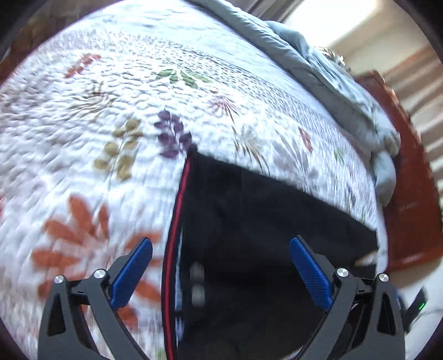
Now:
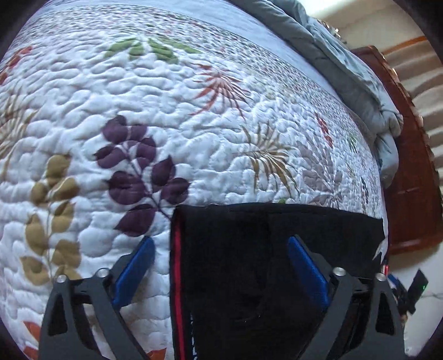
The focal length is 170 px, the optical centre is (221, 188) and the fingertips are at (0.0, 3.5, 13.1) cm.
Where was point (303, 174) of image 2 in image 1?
[274, 160]
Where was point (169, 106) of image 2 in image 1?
[191, 110]
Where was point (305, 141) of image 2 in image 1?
[280, 142]
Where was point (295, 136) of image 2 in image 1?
[271, 137]
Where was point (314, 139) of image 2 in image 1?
[291, 142]
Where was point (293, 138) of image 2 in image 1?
[270, 138]
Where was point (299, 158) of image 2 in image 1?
[272, 151]
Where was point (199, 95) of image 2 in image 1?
[208, 107]
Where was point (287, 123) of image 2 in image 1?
[266, 128]
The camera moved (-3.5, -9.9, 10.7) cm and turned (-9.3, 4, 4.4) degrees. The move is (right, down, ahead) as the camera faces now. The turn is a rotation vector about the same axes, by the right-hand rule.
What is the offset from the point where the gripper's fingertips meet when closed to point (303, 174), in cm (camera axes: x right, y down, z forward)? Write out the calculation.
Same point in image 1: (274, 160)
Lens distortion: small
Without the rotation = (274, 160) rotated by (9.3, -4, -4.4) degrees = (260, 128)
Disparity in y = 128 - 174 = -46 px
Pixels from centre = 128 - 188 = -60 px
Depth = (focal length · move down - pixels from centre · move ahead) / disparity = (170 · (-9.9) - (-60) · 10.7) / (-46) = (-1683 - (-642)) / (-46) = -1041 / (-46) = 22.6 cm
Right of the camera ≈ 11.9 cm
Down from the camera ≈ -2.1 cm
From the fingertips = (right, down, depth) - fingertips = (11.9, -2.1, 22.6) - (0.0, 3.5, 13.1) = (11.9, -5.6, 9.5) cm
Between the fingers? no
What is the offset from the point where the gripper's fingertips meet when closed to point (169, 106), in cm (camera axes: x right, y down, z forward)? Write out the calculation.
Same point in image 1: (191, 110)
Lens distortion: too large to triangulate
Estimated depth ≈ 13.8 cm
Right of the camera ≈ -4.7 cm
Down from the camera ≈ -7.5 cm
From the fingertips = (right, down, depth) - fingertips = (-4.7, -7.5, 13.8) - (0.0, 3.5, 13.1) = (-4.7, -11.0, 0.7) cm
Between the fingers? no
